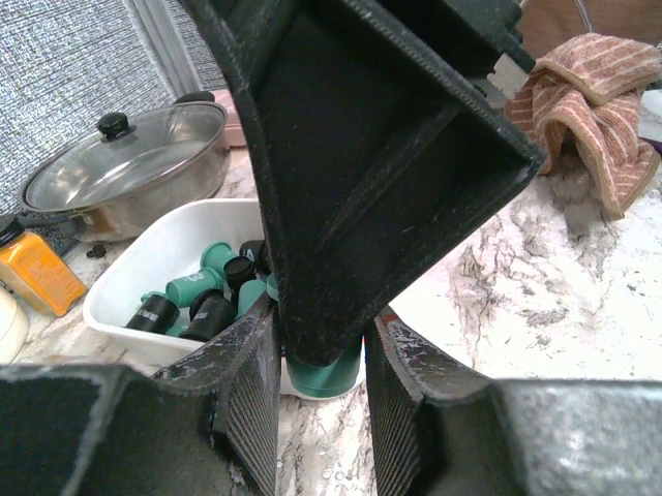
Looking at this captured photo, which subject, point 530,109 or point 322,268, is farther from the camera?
point 530,109

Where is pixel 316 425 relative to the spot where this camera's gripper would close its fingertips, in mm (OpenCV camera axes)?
(-4, 100, 120)

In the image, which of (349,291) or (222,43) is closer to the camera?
(222,43)

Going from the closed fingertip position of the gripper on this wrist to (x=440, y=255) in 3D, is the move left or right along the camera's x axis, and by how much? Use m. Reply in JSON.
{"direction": "right", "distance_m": 0.033}

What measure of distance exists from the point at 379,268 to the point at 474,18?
61mm

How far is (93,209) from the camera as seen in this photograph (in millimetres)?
432

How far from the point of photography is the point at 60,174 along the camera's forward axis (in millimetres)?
540

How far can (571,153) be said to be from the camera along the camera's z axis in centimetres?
43.0

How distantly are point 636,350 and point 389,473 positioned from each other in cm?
25.1

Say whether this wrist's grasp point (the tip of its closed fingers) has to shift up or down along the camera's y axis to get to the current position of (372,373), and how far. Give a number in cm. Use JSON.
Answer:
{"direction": "down", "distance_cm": 1.8}

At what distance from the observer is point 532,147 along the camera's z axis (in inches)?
3.27

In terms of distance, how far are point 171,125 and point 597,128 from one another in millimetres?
553

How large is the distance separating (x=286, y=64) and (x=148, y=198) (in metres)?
0.409

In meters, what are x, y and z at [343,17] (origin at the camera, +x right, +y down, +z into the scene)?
(0.002, -0.043, 0.073)

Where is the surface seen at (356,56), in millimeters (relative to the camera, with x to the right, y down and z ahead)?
(5, -40, 83)

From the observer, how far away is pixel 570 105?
1.136 feet

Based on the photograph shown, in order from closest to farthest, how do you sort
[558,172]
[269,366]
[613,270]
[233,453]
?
1. [233,453]
2. [269,366]
3. [613,270]
4. [558,172]

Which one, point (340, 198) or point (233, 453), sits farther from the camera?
point (340, 198)

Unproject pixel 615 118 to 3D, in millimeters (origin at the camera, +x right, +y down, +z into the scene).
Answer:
(254, -117, 357)

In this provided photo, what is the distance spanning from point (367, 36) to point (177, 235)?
1.197ft

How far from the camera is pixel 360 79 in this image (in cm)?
8.5

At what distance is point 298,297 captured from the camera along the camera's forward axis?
0.351ft

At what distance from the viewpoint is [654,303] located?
280mm

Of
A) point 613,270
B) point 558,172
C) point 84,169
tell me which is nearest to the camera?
point 613,270

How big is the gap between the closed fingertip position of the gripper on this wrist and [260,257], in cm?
22.6

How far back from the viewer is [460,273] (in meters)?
0.342

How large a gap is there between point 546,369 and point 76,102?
690 mm
